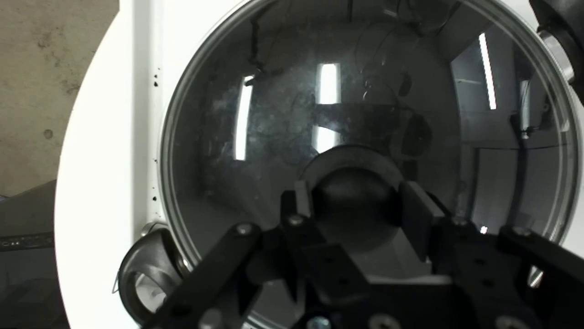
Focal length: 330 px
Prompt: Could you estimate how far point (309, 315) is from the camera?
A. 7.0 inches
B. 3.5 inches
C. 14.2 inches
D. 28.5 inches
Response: B

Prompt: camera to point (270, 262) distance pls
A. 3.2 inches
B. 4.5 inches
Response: B

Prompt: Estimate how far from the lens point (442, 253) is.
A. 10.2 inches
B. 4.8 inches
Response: B

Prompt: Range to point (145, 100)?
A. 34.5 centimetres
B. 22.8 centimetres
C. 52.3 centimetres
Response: A

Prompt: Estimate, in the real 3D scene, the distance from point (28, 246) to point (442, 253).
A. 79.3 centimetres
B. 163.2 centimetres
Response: A

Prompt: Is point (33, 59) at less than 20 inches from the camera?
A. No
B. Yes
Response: A

